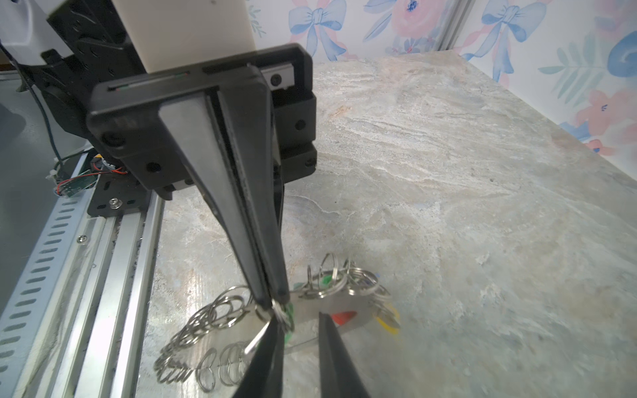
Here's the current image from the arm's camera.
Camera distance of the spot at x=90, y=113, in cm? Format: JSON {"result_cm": 8.4}
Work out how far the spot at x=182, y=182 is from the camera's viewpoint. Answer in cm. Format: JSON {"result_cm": 13.5}
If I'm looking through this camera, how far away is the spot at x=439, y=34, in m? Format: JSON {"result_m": 0.640}
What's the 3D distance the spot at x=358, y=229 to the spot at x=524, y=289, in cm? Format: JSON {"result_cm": 18.8}
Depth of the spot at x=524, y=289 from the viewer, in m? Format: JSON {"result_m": 0.248}
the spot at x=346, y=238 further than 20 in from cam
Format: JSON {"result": false}
